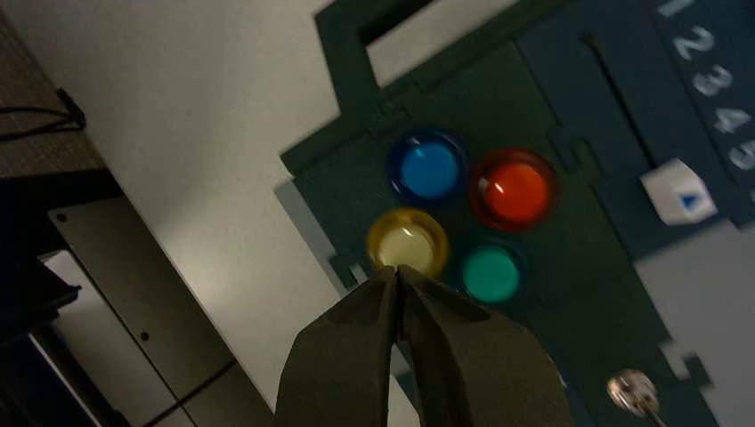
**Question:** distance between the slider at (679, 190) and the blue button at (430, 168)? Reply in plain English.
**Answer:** Looks like 0.084 meters.

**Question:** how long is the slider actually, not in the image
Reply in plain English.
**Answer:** Roughly 0.022 meters at its longest.

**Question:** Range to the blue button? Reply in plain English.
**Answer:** Maybe 0.139 meters.

